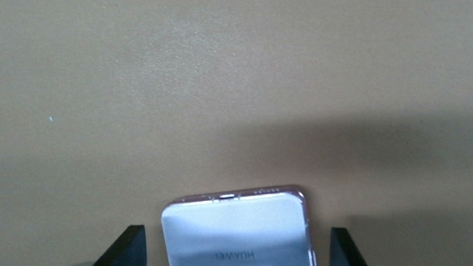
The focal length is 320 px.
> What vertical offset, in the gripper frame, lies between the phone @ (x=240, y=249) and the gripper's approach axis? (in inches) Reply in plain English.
Viewed through the wrist-mounted camera, the phone @ (x=240, y=249) is displaced vertically from the gripper's boresight by 0.2 inches down.
